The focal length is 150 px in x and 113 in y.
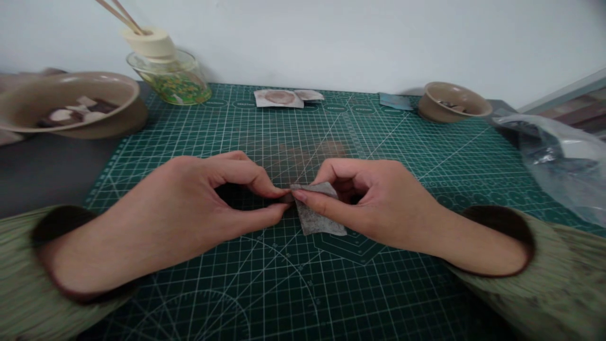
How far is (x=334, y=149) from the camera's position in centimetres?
20.4

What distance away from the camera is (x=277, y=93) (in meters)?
0.239

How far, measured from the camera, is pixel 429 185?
0.192 m

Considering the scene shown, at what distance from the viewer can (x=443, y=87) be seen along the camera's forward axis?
0.249m

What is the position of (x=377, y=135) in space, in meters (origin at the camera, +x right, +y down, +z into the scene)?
(0.121, -0.074, 0.231)

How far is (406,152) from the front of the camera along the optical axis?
0.718 feet

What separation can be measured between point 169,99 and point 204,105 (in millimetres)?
39

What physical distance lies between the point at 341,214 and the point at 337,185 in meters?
0.043

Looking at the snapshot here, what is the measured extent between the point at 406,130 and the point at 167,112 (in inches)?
14.18

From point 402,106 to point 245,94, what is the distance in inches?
11.27

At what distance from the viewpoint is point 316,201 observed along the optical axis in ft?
0.403

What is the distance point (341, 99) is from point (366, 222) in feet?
0.907

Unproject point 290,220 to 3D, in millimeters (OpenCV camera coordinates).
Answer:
(-10, 66, 149)

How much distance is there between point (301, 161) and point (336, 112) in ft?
0.469

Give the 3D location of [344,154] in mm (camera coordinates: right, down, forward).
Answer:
(61, -30, 203)

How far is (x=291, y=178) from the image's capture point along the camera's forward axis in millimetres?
173

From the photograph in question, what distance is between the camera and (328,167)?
126mm

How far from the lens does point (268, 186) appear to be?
0.407ft
